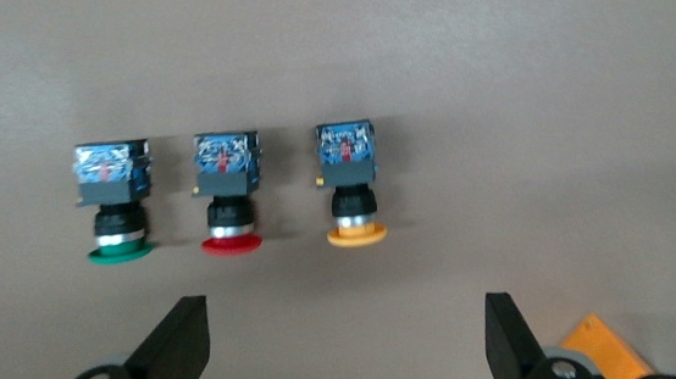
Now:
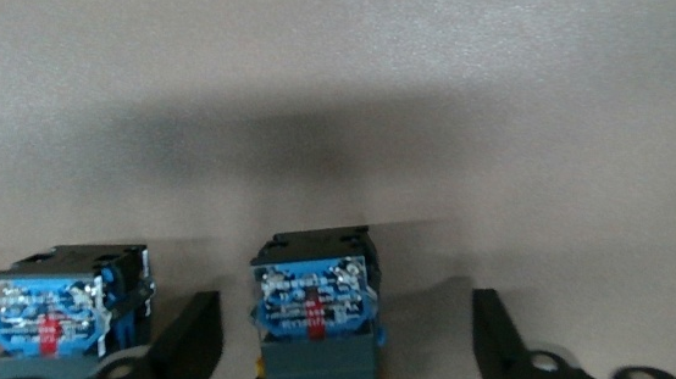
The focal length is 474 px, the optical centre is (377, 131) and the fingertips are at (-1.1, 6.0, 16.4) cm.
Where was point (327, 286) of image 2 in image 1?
[351, 136]
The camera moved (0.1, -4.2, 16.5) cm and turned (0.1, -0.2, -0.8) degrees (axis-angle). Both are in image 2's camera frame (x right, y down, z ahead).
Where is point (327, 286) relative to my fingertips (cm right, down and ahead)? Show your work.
Same point in image 1: (351, 136)
Lens distortion: small
Without the rotation = (351, 136) rotated by (-0.1, 0.2, 0.8) degrees = (353, 136)
Parallax in y = 136 - 286 = -150 px
Pixels from centre = 136 - 131 = 5 px
Depth = (focal length * move down - pixels from centre * move ahead) / parallax = (474 * (-4.2) - 5 * 16.5) / (-150) = (-1990.8 - 82.5) / (-150) = -2073.3 / (-150) = 13.8 cm
Right of the camera = (x - centre x) * depth / focal length = (327 - 377) * 13.8 / 474 = -1.5 cm
Down from the camera = (y - centre y) * depth / focal length = (286 - 131) * 13.8 / 474 = 4.5 cm
From the fingertips = (right, down, depth) - fingertips = (-1.5, 4.5, 13.8) - (-1.1, 6.0, 16.4) = (-0.4, -1.5, -2.6) cm
Is that point where the fingertips would close? maybe
